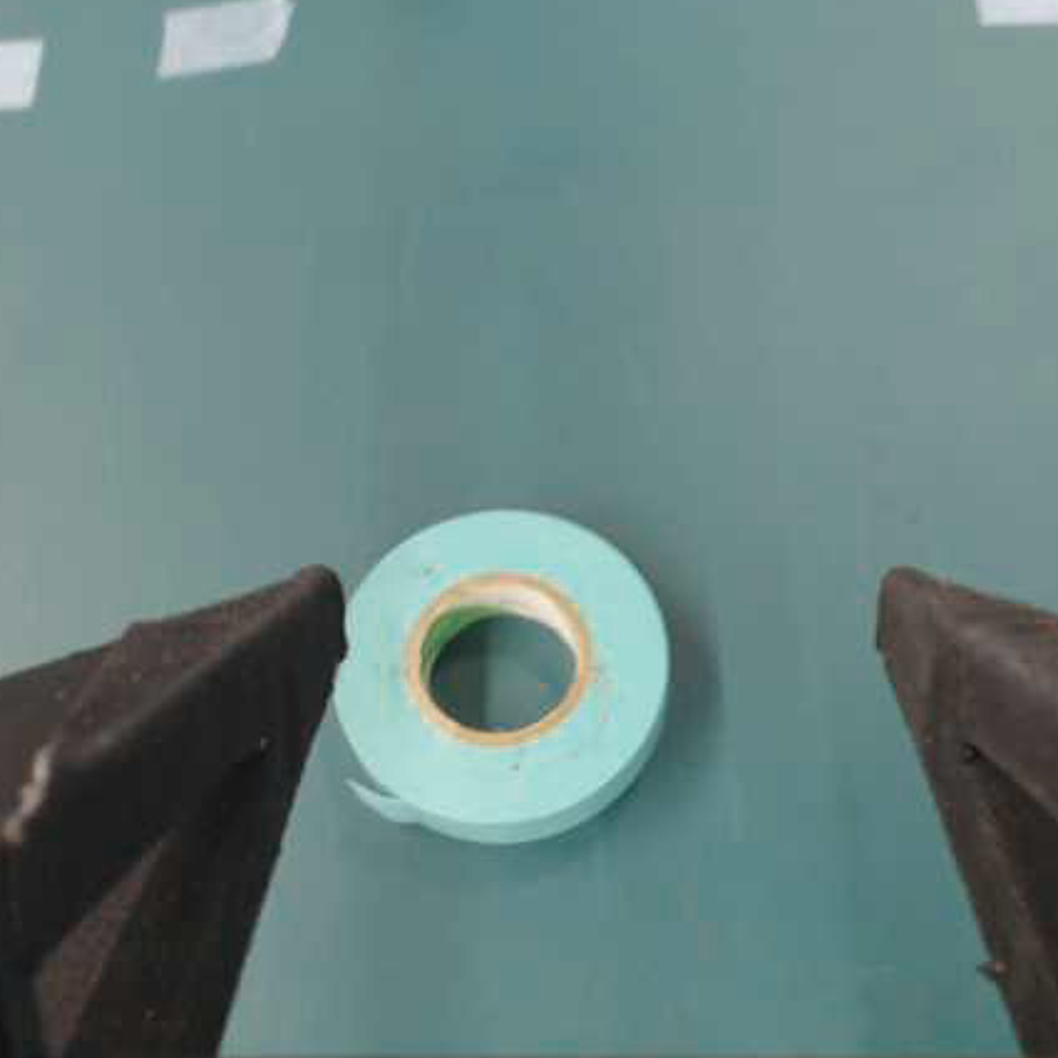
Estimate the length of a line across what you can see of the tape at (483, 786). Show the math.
Actual size: about 5.4 cm
Opposite edges: (476, 839), (530, 516)
Size in pixels = sqrt((530 - 476)^2 + (839 - 516)^2) = 327 px
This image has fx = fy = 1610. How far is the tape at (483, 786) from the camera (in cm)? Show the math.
Distance = focal length * actual size / size in pixels = 1610 * 5.4 / 327 = 26.6 cm
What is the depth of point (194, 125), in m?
0.32
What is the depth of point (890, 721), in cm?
26.0
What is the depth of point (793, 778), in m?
0.26
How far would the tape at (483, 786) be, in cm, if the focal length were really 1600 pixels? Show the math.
Distance = focal length * actual size / size in pixels = 1600 * 5.4 / 327 = 26.4 cm
